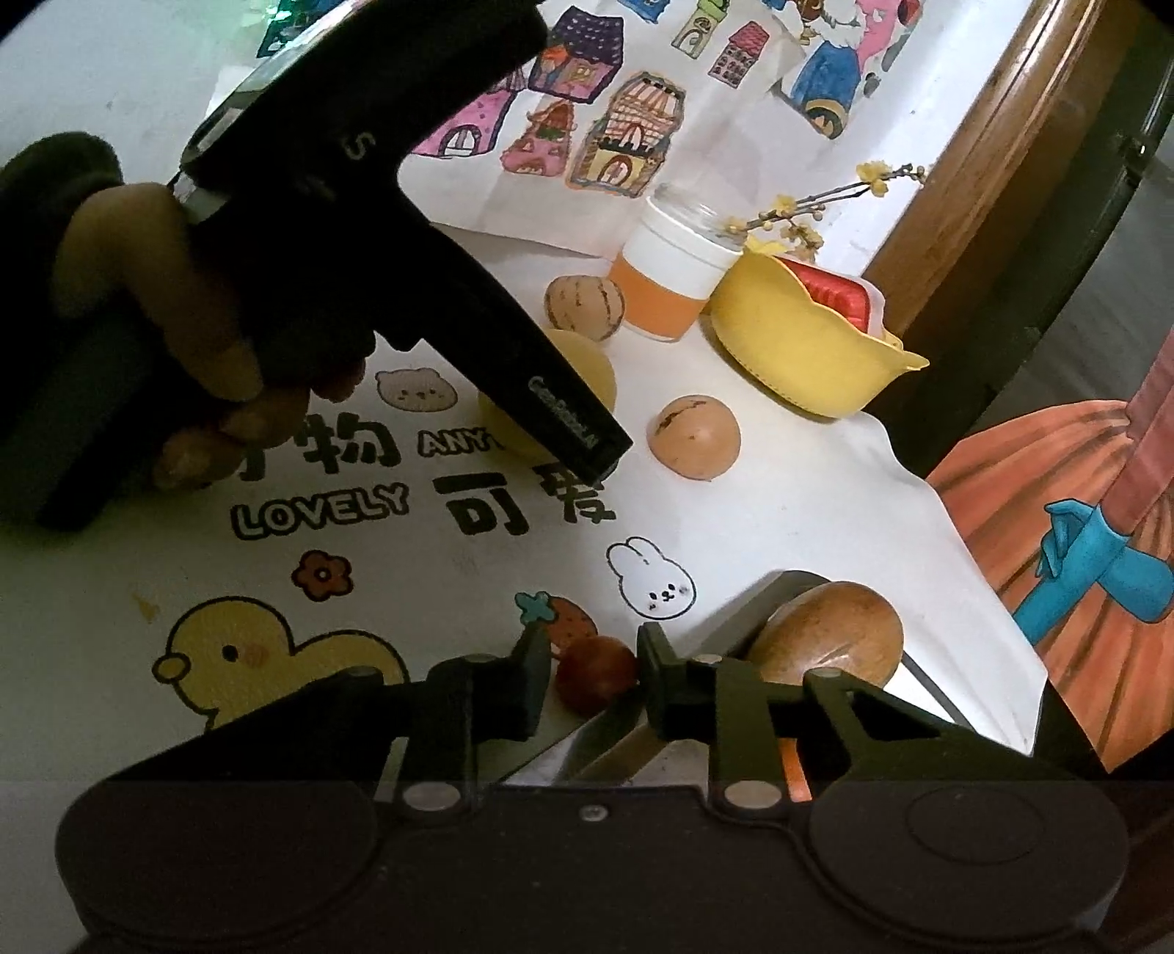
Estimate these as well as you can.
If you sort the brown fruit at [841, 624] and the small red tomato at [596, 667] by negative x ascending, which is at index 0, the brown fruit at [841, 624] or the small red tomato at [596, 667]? the brown fruit
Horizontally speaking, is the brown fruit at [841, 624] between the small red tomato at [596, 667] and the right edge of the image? yes
